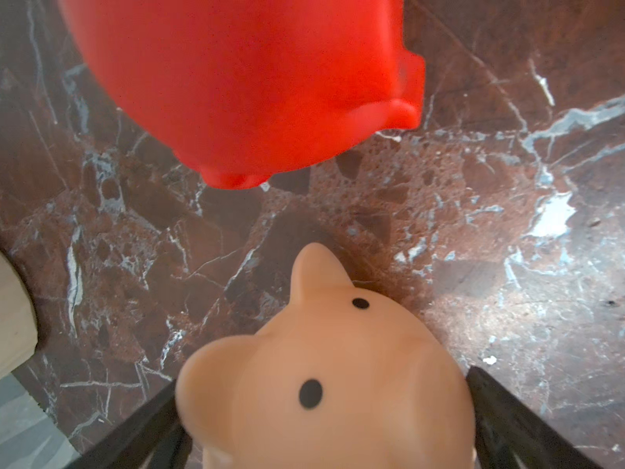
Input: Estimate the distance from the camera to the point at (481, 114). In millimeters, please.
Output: 113 millimetres or so.
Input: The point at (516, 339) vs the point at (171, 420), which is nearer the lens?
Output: Should be the point at (171, 420).
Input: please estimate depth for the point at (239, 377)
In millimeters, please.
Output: That's 88 millimetres.
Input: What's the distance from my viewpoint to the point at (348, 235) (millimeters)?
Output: It's 151 millimetres away.
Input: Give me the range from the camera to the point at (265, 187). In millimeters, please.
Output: Close to 162 millimetres.
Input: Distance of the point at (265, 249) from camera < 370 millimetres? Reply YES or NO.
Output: YES
